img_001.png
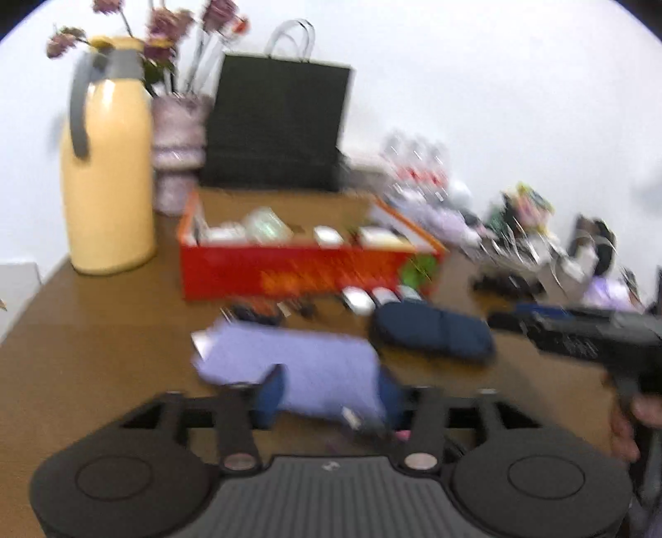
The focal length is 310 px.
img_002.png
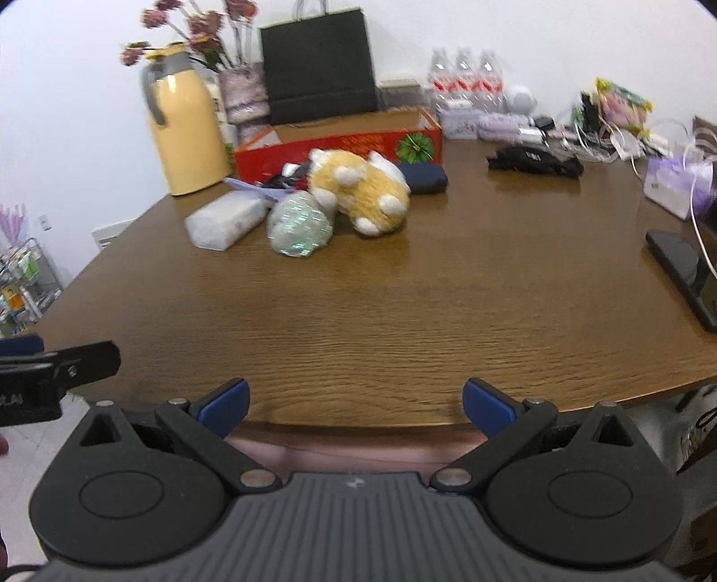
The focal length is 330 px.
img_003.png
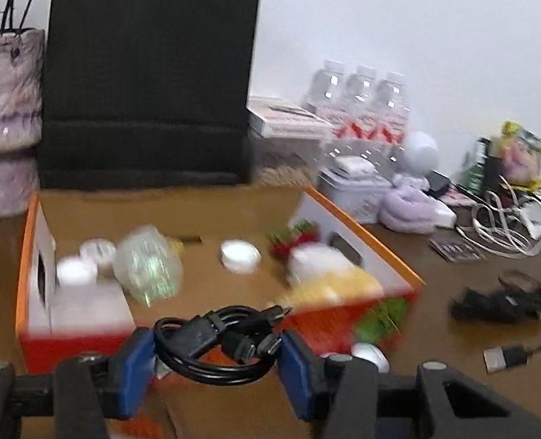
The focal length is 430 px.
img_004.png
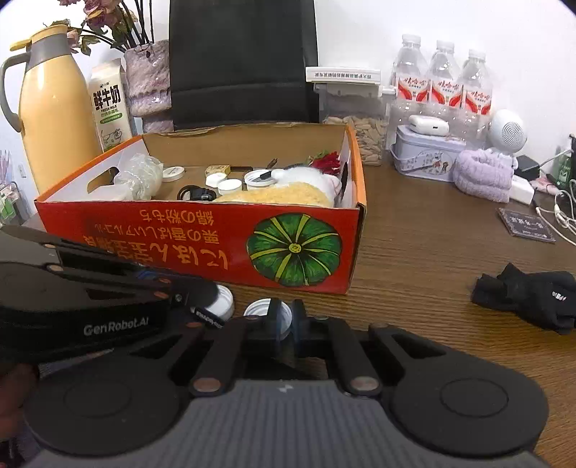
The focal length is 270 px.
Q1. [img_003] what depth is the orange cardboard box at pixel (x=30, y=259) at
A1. 29.7 cm

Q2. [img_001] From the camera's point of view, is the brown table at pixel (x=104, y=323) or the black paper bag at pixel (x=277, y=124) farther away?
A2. the black paper bag

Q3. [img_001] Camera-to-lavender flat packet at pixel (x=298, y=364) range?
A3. 23.6 cm

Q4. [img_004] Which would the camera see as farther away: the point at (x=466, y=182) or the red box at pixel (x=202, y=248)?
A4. the point at (x=466, y=182)

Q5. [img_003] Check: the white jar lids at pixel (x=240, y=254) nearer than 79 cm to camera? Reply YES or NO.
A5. YES

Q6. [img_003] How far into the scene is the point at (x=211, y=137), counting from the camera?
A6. 52.4 cm

